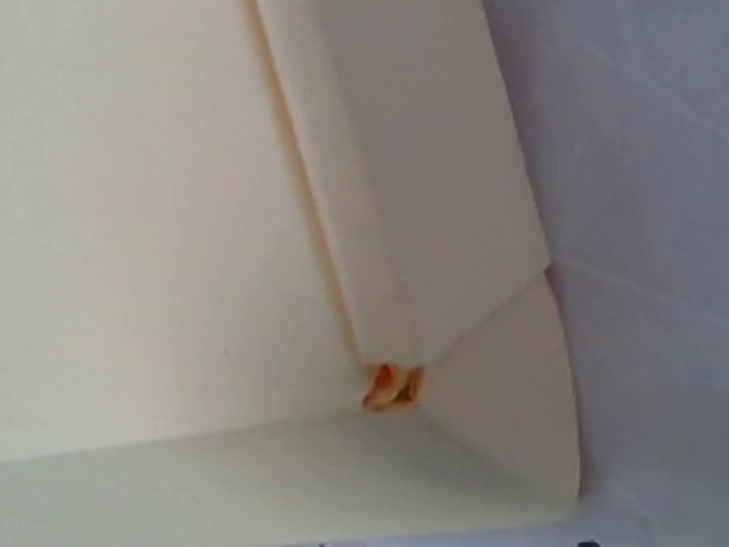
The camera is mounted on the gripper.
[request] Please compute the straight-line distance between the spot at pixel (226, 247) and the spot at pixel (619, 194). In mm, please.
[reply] Approx. 49 millimeters
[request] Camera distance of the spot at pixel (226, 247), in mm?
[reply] Approx. 92 millimeters
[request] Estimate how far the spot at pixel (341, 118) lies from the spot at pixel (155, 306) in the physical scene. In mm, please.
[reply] Approx. 29 millimeters
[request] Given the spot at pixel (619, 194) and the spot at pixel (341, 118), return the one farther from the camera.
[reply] The spot at pixel (619, 194)
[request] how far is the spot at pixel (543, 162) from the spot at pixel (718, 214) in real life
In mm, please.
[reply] Approx. 23 millimeters
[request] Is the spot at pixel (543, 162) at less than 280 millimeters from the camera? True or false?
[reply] True
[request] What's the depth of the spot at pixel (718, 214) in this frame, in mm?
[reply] Approx. 102 millimeters
